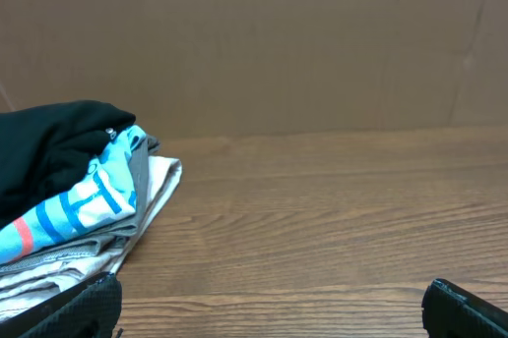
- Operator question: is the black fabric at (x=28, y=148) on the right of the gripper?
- No.
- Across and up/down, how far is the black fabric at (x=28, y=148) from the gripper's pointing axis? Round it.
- Left by 25 centimeters; down by 4 centimeters.
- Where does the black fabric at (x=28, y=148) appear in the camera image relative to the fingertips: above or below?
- Above.
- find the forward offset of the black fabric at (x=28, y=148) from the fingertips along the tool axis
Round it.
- 23 centimeters.
